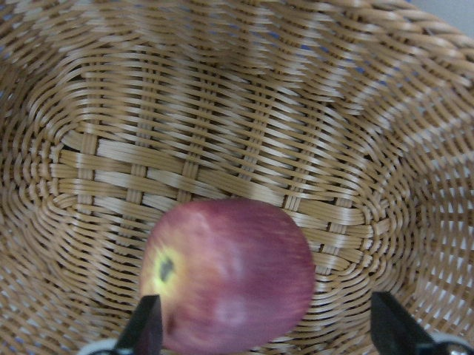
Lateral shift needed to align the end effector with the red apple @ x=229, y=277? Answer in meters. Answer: left by 0.016
